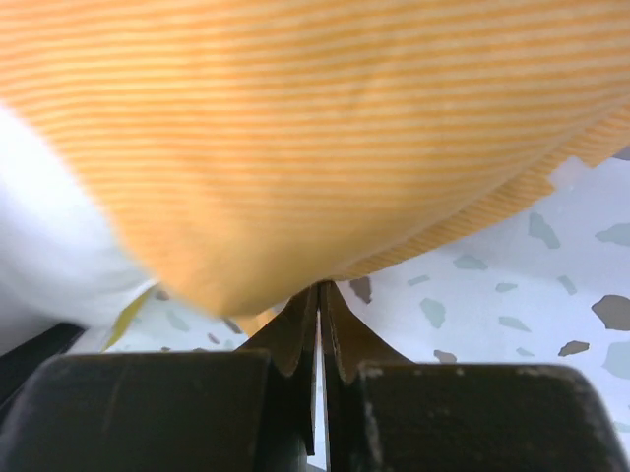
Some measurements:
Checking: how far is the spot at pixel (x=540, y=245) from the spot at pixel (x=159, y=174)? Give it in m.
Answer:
0.141 m
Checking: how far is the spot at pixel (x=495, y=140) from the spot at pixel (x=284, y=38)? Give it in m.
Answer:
0.056 m
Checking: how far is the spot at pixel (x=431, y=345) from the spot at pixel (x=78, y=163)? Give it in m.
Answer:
0.173 m
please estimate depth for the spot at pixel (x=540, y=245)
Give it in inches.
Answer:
6.0 in
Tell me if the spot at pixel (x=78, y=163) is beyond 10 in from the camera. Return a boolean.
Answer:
false
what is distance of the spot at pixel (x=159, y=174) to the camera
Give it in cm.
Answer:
10.7 cm
